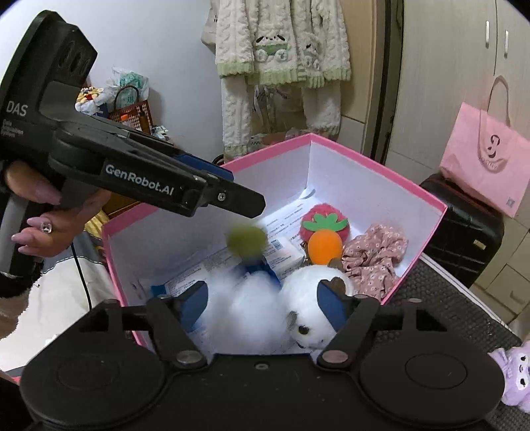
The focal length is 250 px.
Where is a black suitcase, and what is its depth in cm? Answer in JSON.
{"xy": [466, 240], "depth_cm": 55.7}
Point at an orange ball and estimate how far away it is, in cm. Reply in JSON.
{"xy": [324, 246], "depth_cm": 24.6}
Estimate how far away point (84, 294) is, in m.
0.516
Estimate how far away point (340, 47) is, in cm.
73.2
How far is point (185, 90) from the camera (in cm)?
115.0
